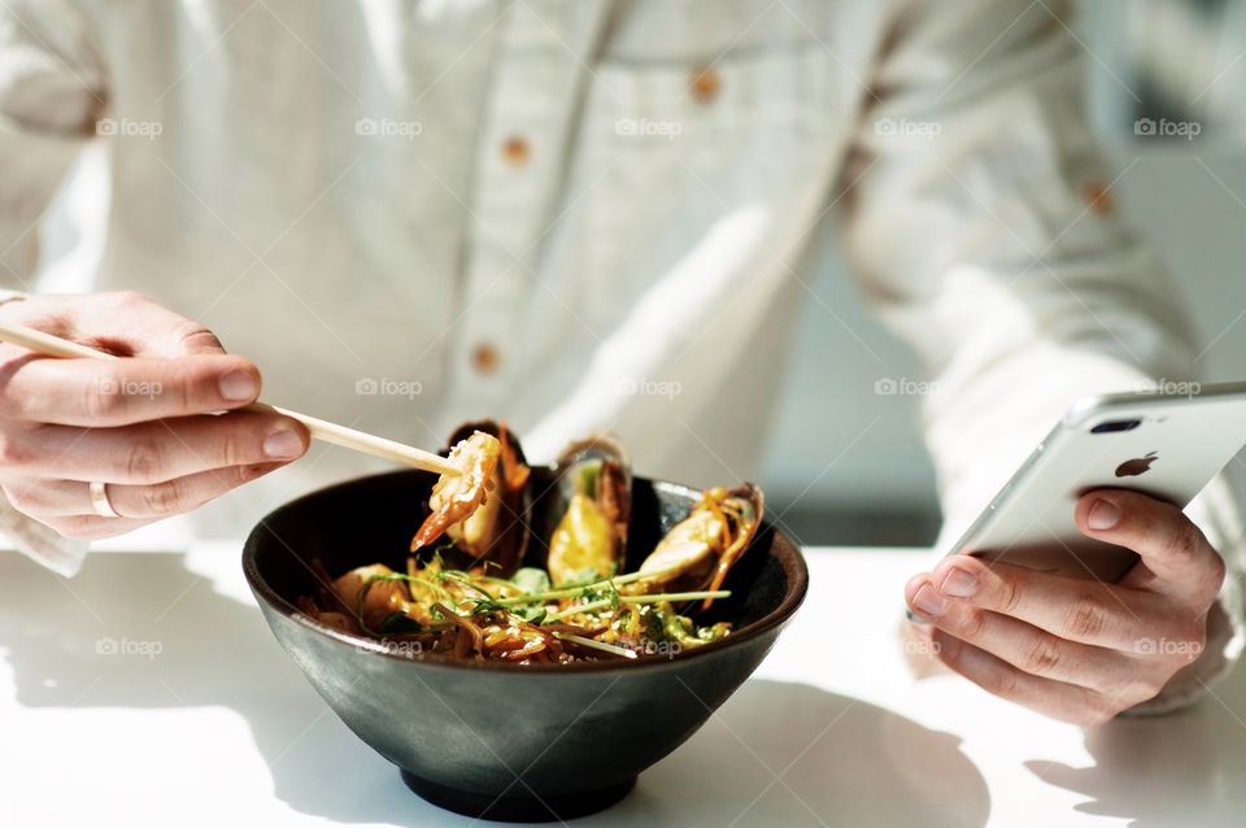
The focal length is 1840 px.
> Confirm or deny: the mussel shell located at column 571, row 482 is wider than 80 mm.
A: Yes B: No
B: No
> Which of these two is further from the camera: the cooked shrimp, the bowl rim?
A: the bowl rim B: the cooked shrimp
B: the cooked shrimp
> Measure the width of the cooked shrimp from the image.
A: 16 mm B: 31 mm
A: 16 mm
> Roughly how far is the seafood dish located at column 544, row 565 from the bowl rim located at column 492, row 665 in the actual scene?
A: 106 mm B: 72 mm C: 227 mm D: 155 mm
D: 155 mm
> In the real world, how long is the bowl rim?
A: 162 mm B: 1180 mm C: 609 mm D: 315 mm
A: 162 mm
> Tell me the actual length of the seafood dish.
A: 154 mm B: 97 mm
A: 154 mm
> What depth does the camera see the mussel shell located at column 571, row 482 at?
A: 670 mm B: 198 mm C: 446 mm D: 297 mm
A: 670 mm
